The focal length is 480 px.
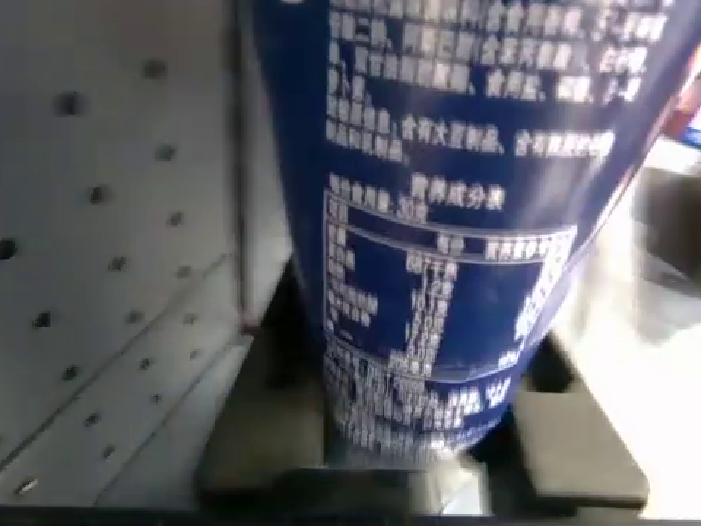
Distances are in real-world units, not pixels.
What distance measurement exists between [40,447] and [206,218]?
0.287ft

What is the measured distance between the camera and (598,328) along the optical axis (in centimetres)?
26.1

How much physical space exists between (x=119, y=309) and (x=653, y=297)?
0.976 feet

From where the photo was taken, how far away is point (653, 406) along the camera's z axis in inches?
9.01

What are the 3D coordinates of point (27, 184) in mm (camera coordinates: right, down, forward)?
(-70, -17, 103)

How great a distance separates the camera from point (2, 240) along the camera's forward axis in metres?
0.10

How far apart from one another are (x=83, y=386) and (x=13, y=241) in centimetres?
5.8

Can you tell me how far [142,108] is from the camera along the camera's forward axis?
4.93 inches

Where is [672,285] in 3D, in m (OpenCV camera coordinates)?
(0.210, 0.015, 0.305)

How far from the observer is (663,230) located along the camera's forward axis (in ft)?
1.15

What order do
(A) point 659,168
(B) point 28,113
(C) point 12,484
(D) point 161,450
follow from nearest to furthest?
1. (B) point 28,113
2. (C) point 12,484
3. (D) point 161,450
4. (A) point 659,168

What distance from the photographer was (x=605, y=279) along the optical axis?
294mm

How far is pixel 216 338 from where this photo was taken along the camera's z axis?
0.21 meters

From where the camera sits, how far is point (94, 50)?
0.11 m

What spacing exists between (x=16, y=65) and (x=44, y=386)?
0.276 feet

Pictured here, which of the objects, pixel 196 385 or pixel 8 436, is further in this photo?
pixel 196 385

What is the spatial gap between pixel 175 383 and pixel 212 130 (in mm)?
103

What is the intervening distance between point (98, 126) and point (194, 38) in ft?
0.13

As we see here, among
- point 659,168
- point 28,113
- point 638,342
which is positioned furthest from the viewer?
point 659,168

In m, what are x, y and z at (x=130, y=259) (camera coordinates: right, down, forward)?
(-0.066, -0.001, 0.143)

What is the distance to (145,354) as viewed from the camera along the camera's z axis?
0.552ft

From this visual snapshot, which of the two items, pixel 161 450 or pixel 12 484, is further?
pixel 161 450

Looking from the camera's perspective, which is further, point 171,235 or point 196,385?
point 196,385
